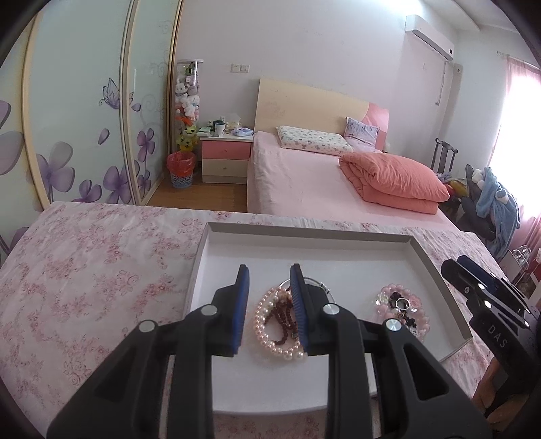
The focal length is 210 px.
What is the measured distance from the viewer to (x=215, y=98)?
68.06 inches

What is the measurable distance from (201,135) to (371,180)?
138.4 cm

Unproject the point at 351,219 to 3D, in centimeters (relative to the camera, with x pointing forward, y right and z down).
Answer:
(94.0, 38.8, -0.3)

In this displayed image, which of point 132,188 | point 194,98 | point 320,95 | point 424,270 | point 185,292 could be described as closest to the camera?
point 185,292

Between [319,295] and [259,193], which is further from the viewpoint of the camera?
[259,193]

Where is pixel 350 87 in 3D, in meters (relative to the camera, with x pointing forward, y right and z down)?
(1.745, 0.852, -1.406)

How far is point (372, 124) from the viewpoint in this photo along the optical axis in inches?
75.19

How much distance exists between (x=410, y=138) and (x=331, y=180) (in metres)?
1.89

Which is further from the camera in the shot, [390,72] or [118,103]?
[390,72]

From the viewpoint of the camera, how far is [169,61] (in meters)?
1.36

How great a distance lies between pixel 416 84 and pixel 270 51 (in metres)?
1.82

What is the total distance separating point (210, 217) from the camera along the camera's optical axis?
31.1cm

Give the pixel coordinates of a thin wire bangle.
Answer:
(324, 287)

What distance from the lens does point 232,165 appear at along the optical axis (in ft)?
5.95

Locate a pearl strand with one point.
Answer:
(266,324)

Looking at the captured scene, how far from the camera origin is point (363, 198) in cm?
113.0

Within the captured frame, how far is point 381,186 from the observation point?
1010 mm

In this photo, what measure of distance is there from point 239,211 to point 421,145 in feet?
8.51

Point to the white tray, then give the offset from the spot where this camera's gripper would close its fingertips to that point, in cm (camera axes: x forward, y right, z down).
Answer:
[338, 237], offset (14.6, 9.6, -1.1)

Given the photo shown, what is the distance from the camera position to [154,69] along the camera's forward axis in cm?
115.6

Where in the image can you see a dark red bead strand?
[284, 316]
